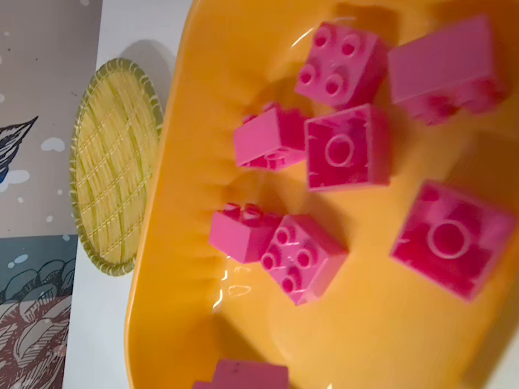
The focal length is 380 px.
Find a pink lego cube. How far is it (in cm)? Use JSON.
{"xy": [453, 239], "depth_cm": 13.6}
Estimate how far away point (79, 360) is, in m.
0.450
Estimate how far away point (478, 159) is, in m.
0.145
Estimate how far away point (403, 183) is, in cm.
16.8
